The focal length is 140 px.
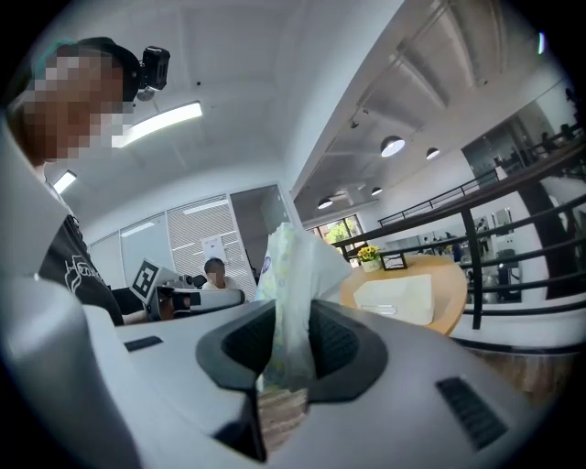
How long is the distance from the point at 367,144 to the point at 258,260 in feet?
14.832

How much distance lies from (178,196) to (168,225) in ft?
1.544

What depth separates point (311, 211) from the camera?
4.523m

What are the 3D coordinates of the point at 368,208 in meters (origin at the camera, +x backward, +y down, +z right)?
(-5.518, -1.035, 3.252)

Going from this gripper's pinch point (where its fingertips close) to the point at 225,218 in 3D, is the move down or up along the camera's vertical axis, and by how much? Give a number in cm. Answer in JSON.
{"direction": "up", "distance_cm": 25.3}

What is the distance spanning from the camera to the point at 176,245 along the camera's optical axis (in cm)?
160.1

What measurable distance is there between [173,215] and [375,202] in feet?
21.511

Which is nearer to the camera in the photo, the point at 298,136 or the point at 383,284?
the point at 383,284

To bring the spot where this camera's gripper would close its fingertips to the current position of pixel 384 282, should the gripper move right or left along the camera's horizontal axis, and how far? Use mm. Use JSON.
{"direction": "right", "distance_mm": 293}

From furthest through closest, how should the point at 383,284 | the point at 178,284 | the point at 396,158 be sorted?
the point at 396,158 → the point at 383,284 → the point at 178,284

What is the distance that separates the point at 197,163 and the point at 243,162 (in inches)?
31.09

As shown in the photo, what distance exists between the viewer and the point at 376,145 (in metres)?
3.375

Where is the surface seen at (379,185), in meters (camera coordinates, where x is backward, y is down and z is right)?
(-4.855, -1.873, 3.440)

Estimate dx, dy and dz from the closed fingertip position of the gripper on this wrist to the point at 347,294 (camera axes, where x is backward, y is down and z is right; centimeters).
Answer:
(-53.5, 26.5, 28.1)

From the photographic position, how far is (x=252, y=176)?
2.116 m

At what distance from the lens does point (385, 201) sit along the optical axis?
16.277 feet

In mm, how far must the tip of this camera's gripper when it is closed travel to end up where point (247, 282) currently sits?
1902

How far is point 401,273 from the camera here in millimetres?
586

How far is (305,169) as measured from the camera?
1.777m

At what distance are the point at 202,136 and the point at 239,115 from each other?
0.719 m

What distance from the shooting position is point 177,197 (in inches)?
67.55

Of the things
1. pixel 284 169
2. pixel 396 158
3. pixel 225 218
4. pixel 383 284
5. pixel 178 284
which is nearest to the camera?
pixel 178 284

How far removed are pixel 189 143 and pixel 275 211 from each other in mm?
1982

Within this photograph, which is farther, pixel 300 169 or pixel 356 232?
pixel 356 232

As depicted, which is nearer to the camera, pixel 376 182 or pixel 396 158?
pixel 396 158

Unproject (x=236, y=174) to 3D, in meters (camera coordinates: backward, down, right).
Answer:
(-2.051, -0.937, -0.924)

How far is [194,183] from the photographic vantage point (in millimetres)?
1831
